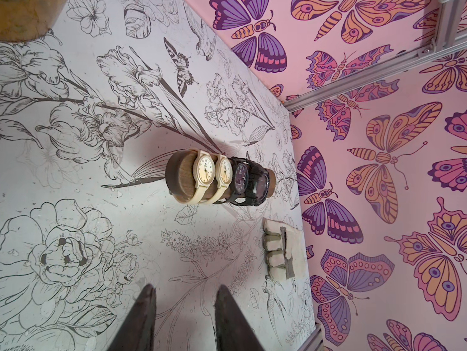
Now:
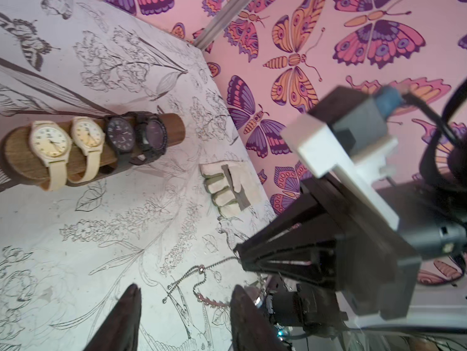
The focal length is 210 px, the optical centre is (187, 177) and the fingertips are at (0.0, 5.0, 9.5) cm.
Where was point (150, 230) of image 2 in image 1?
[215, 262]
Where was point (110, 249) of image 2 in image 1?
[187, 265]
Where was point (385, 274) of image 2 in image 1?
out of view
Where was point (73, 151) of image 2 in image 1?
[212, 181]
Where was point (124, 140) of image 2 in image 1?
[240, 183]
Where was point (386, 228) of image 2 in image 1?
out of view
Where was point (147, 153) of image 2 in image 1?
[250, 199]
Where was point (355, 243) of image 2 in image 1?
out of view
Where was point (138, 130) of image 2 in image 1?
[252, 179]
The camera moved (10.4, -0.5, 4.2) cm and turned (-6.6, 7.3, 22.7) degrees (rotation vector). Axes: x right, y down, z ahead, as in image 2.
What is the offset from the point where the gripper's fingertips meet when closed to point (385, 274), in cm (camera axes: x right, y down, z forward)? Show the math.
Match in image 1: out of view, so can't triangulate
Depth by eye ≈ 13.4 cm
Right of the camera ≈ 12.7 cm
Down from the camera ≈ 5.8 cm
From the fingertips = (right, down, depth) − fingertips = (12.7, 5.8, 13.4) − (0.0, 5.0, 9.5) = (12.7, 0.8, 3.9) cm
Is that point where the fingertips would close? no
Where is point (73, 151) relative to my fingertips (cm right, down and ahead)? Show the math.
Match in image 1: (212, 181)
Lens distortion: small
With the camera's turn undone = (212, 181) rotated by (6.6, -7.3, -22.7) degrees = (181, 153)
Disparity in x = 181 − 73 = 108 px
Pixels from centre = 181 − 187 = -6 px
Depth = (focal length × move right − pixels from centre × move ahead) ÷ disparity = (210 × 10.4 − (-6) × 4.2) ÷ 108 = (2184 − (-25.2)) ÷ 108 = 2209.2 ÷ 108 = 20.5 cm
Right of the camera = (x − centre x) × depth ÷ focal length = (73 − 187) × 20.5 ÷ 210 = -11.1 cm
Down from the camera = (y − centre y) × depth ÷ focal length = (151 − 177) × 20.5 ÷ 210 = -2.5 cm
From the fingertips = (right, down, depth) − fingertips = (-11.1, -2.5, 20.5) − (0.0, 5.0, 9.5) = (-11.1, -7.5, 11.0) cm
Is that point where the fingertips would close? no
